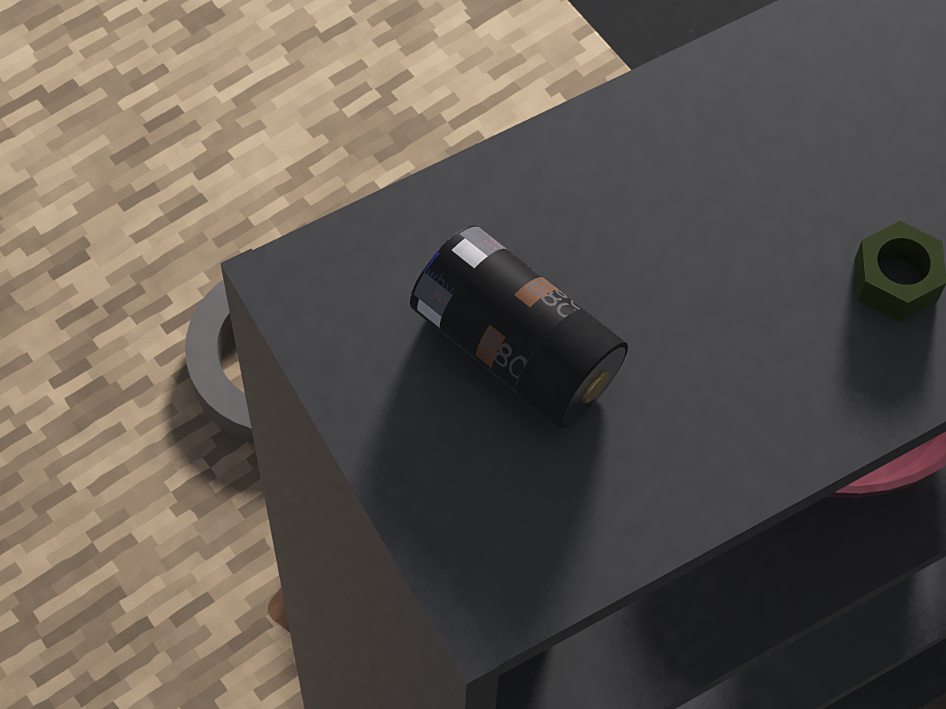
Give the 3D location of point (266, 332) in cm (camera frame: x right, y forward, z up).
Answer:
(-6.5, 64.7, 0.7)

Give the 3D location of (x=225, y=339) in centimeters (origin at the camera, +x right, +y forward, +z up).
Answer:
(-15.1, 124.6, 0.9)

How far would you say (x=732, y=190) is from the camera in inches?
26.52

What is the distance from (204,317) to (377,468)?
62.1cm

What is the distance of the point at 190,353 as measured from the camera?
1.220m

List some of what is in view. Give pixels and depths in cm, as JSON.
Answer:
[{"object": "nut", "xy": [907, 250], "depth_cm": 65.7}]

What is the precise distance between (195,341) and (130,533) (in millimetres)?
121

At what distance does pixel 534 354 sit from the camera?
61.2 cm

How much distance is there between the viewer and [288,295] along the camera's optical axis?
0.653 metres

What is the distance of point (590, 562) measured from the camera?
0.616 meters

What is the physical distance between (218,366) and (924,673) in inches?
17.49

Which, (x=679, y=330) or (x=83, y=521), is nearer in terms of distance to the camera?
(x=679, y=330)

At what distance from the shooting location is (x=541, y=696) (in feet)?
2.558

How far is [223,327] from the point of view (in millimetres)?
1234

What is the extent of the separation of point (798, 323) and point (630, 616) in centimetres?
18.5

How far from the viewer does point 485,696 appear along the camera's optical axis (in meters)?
0.620

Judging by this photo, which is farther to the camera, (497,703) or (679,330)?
(497,703)

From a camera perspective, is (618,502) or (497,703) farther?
(497,703)
